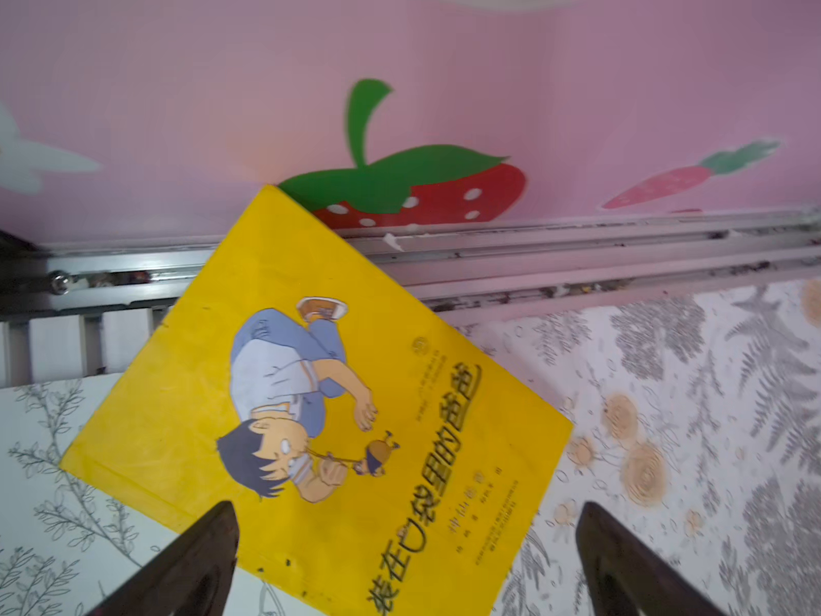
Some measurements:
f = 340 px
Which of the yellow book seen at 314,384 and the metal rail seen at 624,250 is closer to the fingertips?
The fingertips lie closer to one of the metal rail seen at 624,250 and the yellow book seen at 314,384: the yellow book.
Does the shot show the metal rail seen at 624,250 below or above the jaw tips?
In the shot, the metal rail seen at 624,250 is above the jaw tips.
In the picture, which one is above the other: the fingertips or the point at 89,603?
In the picture, the fingertips are above the point at 89,603.
